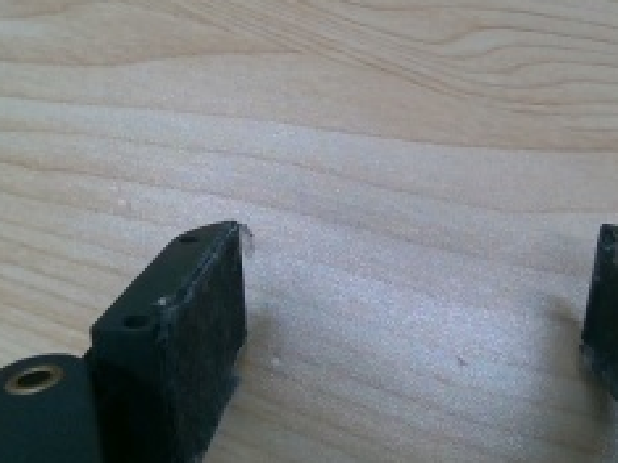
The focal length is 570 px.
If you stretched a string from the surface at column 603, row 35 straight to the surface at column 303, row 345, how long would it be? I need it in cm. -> 10.7
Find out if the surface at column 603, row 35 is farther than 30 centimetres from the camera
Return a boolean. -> false
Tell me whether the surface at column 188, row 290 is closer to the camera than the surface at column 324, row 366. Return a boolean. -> true
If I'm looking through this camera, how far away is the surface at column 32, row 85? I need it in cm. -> 14.3
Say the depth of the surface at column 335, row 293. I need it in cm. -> 10.9
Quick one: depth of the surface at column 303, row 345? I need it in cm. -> 10.5
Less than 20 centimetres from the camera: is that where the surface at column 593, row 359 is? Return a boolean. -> true
